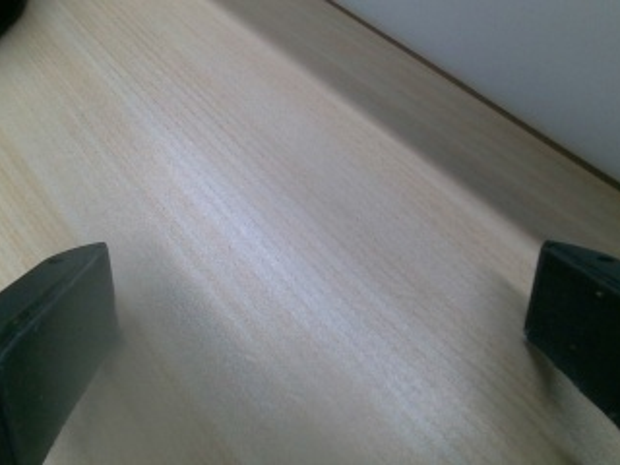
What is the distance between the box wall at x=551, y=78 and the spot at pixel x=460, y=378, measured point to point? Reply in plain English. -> I get 7.8 centimeters.
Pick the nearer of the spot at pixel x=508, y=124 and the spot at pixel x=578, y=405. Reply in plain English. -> the spot at pixel x=578, y=405
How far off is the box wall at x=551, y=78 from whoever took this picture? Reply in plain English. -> About 11.0 centimeters.
